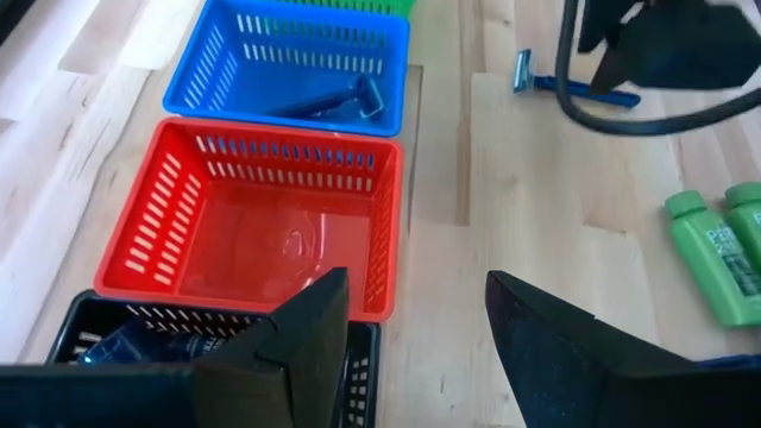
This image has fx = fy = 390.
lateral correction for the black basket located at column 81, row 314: Left
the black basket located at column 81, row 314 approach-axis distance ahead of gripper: 7 centimeters
